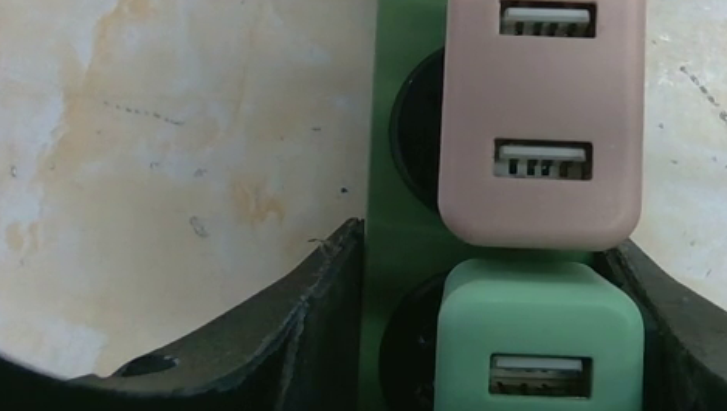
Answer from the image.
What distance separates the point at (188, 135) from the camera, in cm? 17.5
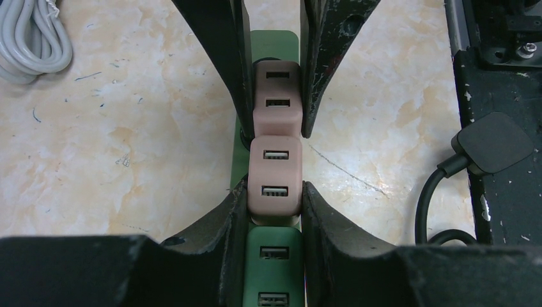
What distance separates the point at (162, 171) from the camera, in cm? 21.6
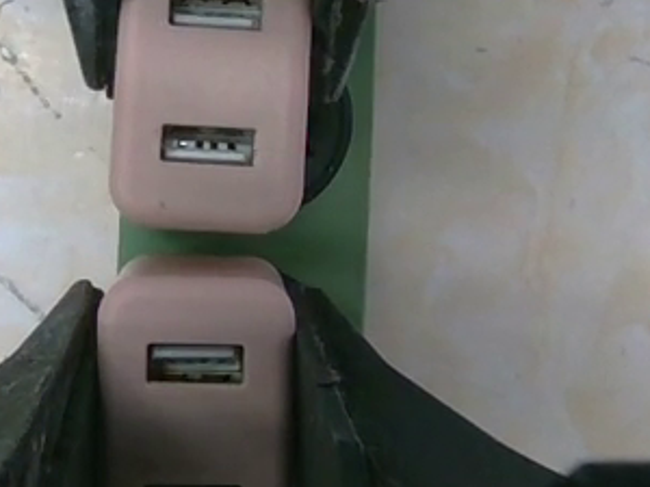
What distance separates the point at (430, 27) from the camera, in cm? 20.4
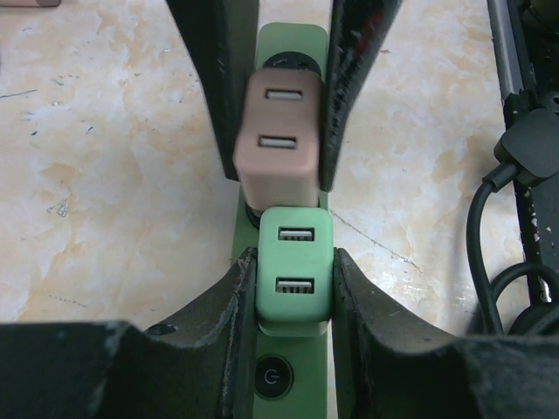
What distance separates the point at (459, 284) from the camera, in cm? 20.0
